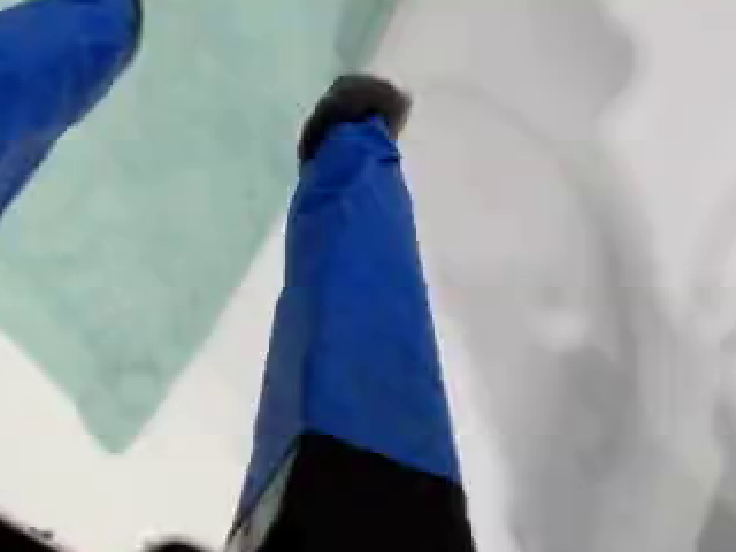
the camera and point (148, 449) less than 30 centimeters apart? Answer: No.
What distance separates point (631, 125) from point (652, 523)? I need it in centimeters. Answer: 10.2 centimeters.
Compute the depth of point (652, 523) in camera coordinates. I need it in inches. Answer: 11.7 inches.
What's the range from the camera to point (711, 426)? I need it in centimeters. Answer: 28.4 centimeters.
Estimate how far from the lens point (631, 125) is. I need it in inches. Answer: 10.8 inches.
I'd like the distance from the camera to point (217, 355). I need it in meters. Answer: 0.357 meters.
